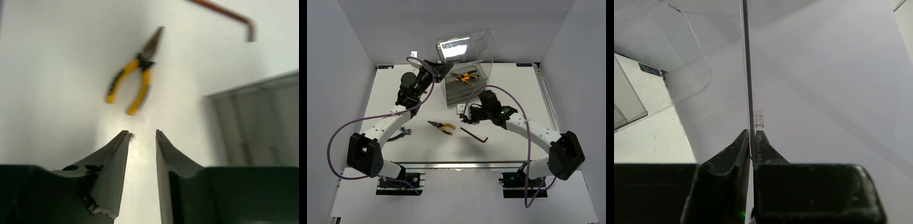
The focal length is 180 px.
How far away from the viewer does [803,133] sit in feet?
2.486

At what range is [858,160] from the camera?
0.725m

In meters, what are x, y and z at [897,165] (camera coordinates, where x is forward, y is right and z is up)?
(0.704, 0.533, -0.202)

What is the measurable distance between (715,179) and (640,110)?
2.131 feet

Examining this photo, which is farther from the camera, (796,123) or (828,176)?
(796,123)

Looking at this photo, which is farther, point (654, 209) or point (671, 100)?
point (671, 100)

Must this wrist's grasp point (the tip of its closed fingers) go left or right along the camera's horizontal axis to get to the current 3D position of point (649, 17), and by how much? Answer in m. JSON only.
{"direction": "left", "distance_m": 0.303}

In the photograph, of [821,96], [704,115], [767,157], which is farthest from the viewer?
[704,115]

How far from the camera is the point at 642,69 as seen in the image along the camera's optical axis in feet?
2.217

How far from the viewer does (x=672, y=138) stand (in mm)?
676

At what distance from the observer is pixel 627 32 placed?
52.3 centimetres

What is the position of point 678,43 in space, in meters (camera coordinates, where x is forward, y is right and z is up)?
(0.664, -0.298, 0.258)

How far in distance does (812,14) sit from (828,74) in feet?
0.847

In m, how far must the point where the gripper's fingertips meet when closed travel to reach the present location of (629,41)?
0.623

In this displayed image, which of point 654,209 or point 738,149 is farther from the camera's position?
point 738,149

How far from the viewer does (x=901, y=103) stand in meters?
0.699

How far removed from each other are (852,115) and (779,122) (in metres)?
0.289

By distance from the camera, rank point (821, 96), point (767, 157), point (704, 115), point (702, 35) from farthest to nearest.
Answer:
point (704, 115) > point (821, 96) > point (702, 35) > point (767, 157)

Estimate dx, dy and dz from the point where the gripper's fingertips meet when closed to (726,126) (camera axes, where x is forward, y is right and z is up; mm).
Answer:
(659, -141, -38)

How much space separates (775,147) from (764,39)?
18.19 inches

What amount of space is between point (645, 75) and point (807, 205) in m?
0.799

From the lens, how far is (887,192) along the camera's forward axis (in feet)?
2.328

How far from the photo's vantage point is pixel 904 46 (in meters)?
0.695

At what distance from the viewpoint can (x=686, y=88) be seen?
835mm

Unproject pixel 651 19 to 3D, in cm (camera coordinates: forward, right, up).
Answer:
(51.1, -30.5, 26.6)

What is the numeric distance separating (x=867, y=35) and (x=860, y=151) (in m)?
0.461

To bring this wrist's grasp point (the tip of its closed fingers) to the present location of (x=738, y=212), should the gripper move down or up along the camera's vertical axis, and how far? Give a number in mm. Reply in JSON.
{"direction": "down", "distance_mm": 25}
